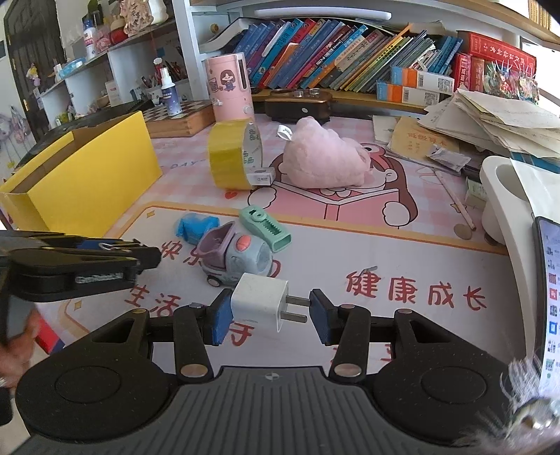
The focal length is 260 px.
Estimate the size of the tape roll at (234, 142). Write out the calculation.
True span ~ 8.1 cm
Opposite edges: (232, 120), (239, 189)
Apparent span = sqrt((239 - 232)**2 + (189 - 120)**2) = 69 px
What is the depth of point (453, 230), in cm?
23.2
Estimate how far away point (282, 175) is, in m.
0.343
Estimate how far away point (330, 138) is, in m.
0.267
